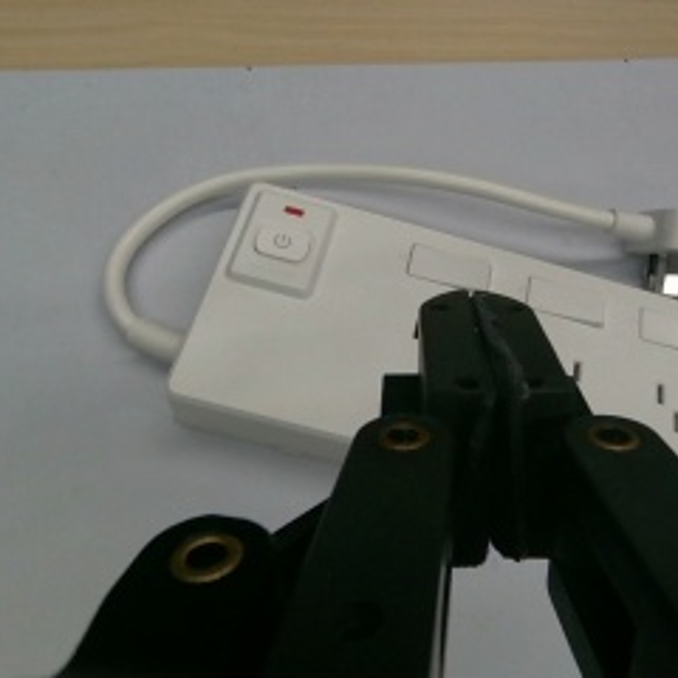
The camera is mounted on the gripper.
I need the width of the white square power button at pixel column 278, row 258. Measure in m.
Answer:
0.027 m wide.
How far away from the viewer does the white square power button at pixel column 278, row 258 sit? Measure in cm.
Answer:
Close to 20.5 cm.
